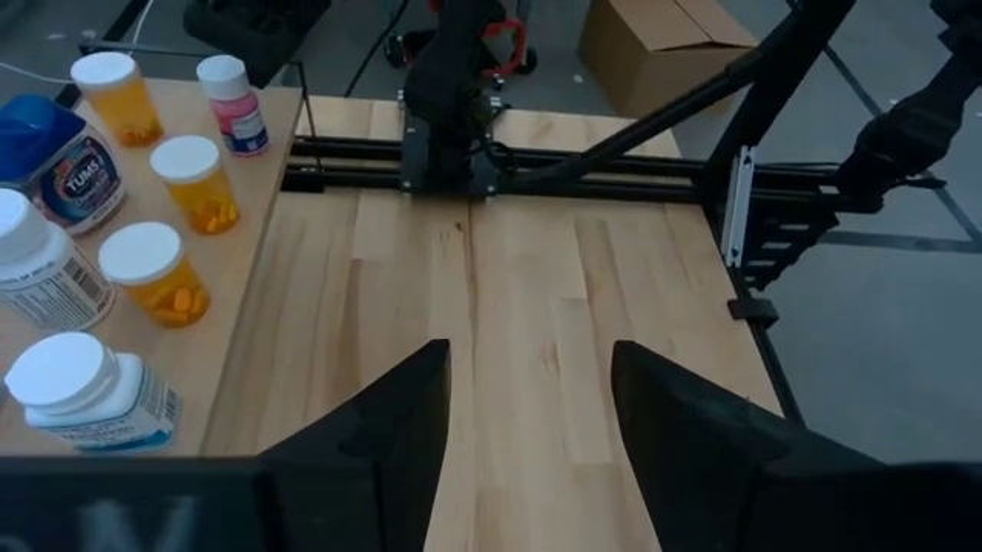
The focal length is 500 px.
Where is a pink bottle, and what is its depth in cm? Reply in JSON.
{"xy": [223, 78], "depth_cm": 39.4}
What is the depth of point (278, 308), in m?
0.532
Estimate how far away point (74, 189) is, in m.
0.355
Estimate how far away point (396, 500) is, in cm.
6.5
